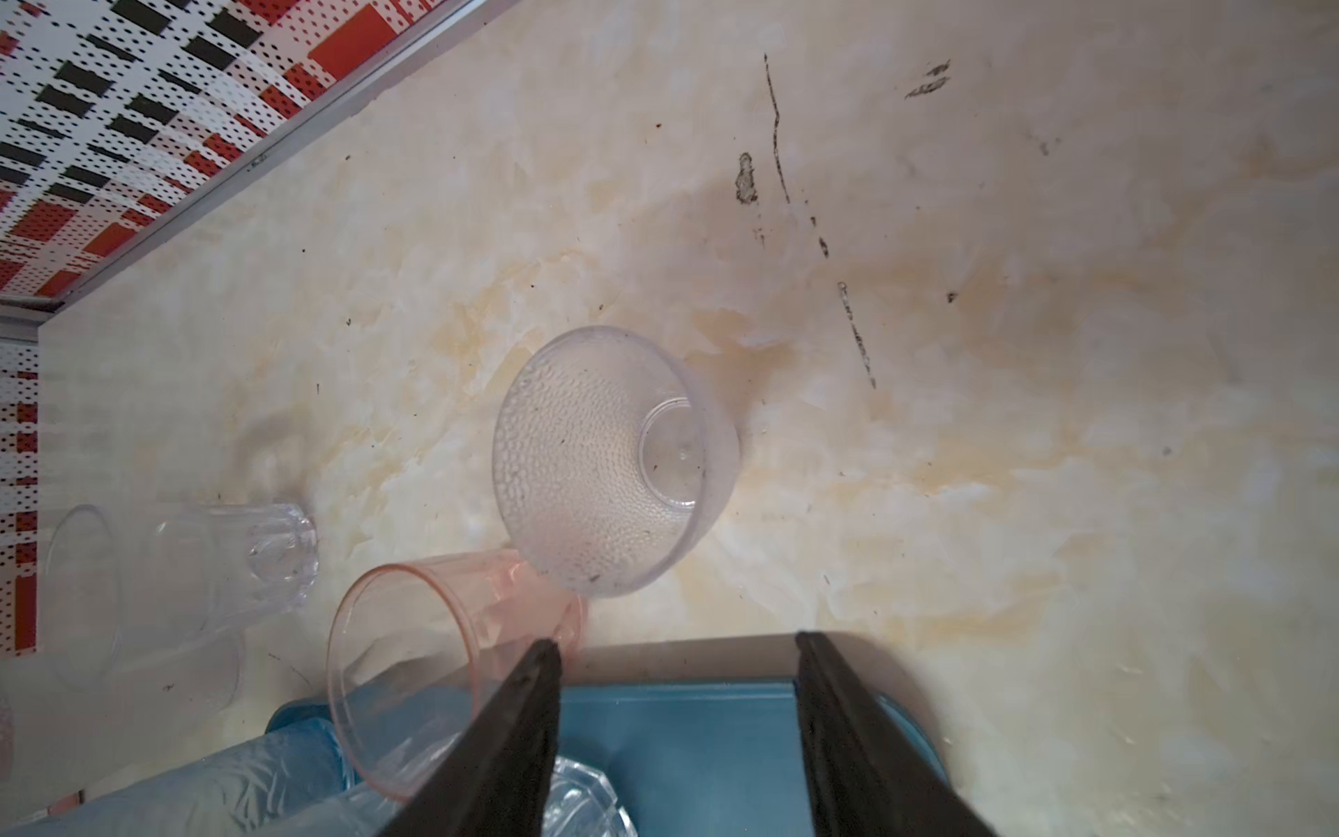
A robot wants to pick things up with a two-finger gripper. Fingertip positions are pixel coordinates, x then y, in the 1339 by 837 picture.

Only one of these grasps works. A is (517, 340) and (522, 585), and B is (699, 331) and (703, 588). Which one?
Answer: B

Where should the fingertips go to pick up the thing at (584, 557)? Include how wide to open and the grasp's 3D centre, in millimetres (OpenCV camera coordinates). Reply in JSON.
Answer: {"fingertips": [[630, 324], [633, 596]], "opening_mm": 90, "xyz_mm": [-15, 15, 167]}

